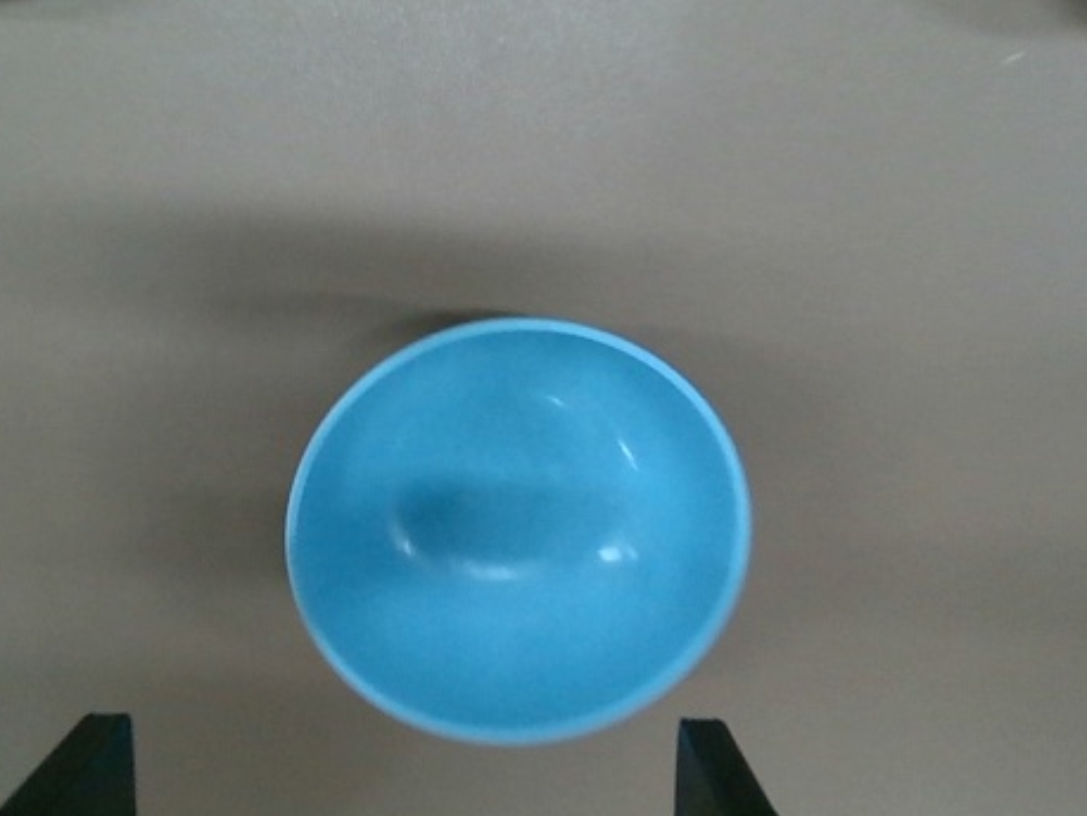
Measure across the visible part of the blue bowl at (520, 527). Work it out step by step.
Real size ~ 13.4 cm
Opposite edges: (285, 531), (751, 531)
Size in the image = 751 - 285 = 466 px
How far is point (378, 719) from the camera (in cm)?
34.5
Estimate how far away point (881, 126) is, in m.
0.29
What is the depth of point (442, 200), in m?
0.29
